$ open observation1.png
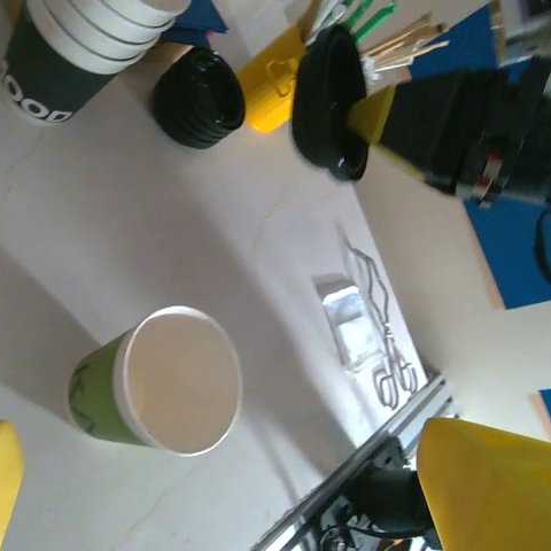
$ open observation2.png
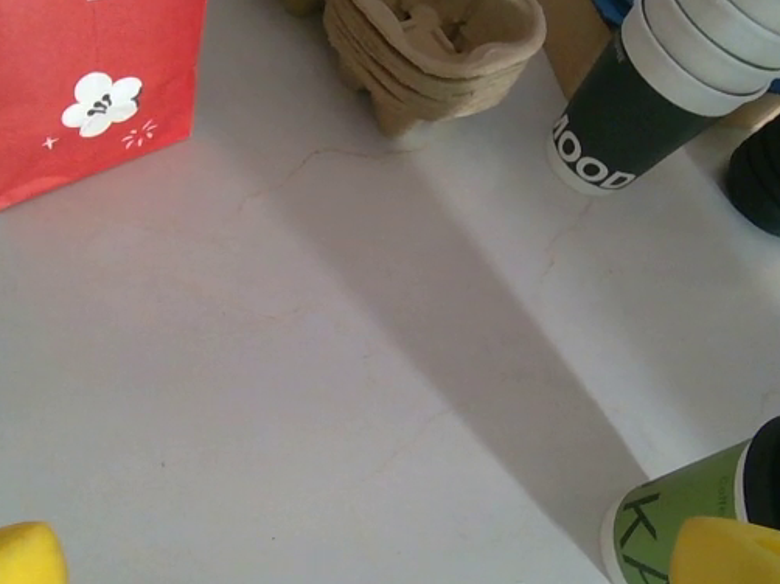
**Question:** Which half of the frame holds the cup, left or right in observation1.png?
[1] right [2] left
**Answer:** [2] left

